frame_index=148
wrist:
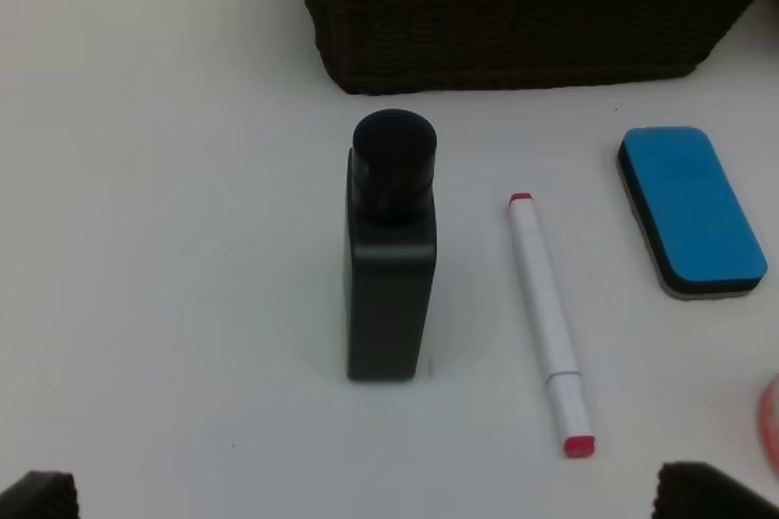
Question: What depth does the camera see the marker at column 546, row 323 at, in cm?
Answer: about 42.1 cm

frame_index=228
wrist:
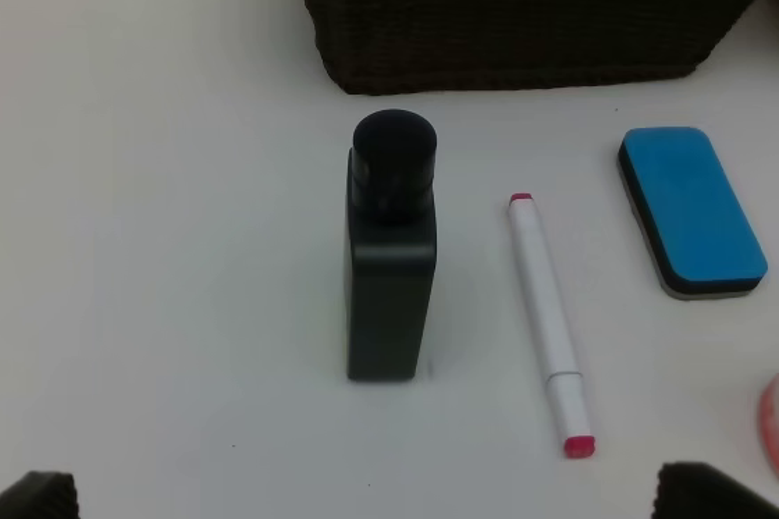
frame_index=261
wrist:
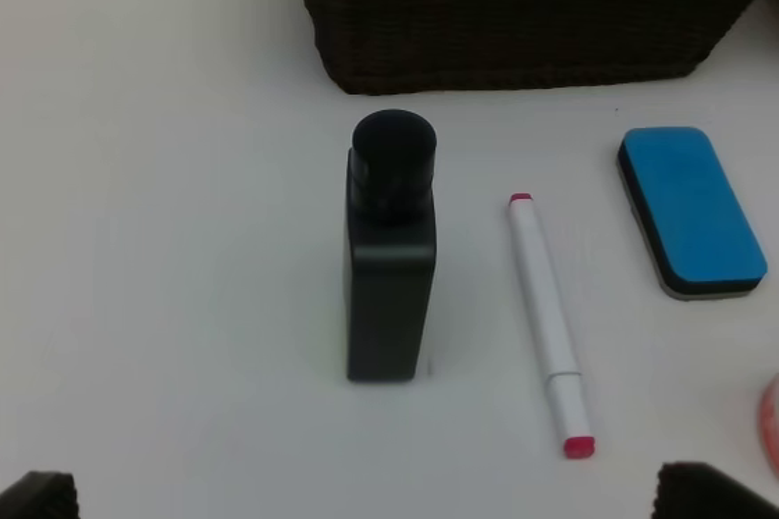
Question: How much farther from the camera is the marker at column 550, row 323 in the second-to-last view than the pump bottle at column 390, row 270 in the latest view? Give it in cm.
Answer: 8.7 cm

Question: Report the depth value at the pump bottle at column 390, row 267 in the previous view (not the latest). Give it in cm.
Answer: about 33.3 cm

